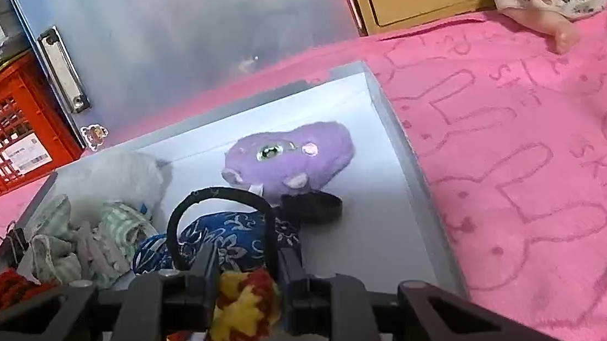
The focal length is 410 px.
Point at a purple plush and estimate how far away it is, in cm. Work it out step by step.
Pixel: (298, 161)
Edge pixels: (223, 176), (354, 153)
Apparent span = sqrt((354 - 223)**2 + (176 - 153)**2) = 133 px
Real span ~ 7.9 cm
Depth = focal length * real span / apparent span = 410 * 7.9 / 133 = 24.4 cm
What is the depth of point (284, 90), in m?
0.314
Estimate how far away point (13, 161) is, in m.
0.477
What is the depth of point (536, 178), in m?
0.179
